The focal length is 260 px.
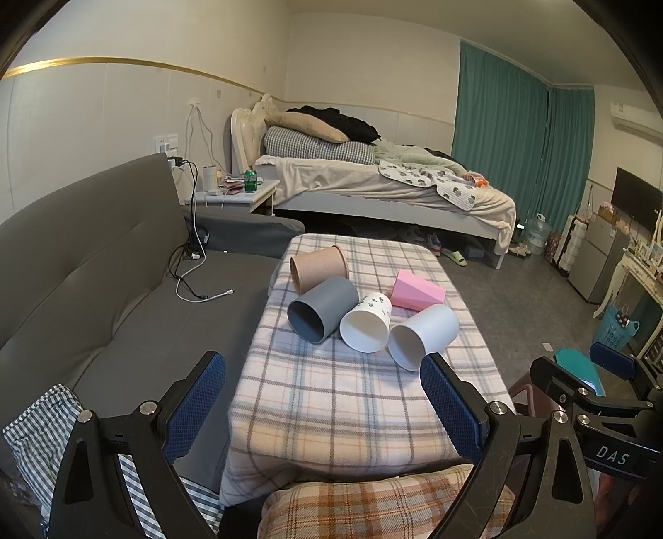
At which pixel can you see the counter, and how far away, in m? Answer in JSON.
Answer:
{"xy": [352, 406], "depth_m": 0.287}

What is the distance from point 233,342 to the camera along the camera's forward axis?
623mm

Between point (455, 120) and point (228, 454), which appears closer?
point (228, 454)

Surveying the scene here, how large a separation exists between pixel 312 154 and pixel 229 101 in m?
0.721

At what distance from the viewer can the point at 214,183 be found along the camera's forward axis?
1.245 meters

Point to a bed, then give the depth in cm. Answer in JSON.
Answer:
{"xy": [373, 187], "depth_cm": 158.3}

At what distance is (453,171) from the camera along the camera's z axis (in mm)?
1771

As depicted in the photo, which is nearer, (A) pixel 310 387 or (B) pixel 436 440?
(B) pixel 436 440

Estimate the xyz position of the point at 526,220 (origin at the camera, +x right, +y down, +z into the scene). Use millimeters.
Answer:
(3106, -942, 2850)

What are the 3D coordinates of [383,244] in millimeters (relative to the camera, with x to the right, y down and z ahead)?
(173, -109, 700)

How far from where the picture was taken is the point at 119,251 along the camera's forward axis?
0.609 m

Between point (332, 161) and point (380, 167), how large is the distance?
33.8cm

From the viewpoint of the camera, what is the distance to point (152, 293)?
0.746 meters

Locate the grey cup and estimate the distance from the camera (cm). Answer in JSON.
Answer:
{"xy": [322, 309], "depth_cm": 34.7}

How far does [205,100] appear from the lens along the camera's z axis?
3.483ft

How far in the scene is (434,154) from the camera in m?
2.060

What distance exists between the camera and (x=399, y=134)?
2.647 m

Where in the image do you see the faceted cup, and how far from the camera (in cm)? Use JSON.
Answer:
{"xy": [416, 290], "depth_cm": 42.7}

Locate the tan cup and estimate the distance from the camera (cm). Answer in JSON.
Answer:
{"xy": [318, 268], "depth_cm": 43.2}

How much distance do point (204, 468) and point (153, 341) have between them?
38.8 cm

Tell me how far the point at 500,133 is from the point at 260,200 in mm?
3379

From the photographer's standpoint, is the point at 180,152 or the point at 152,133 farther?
the point at 180,152

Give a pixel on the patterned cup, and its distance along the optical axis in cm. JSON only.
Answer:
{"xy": [366, 322], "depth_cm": 34.8}
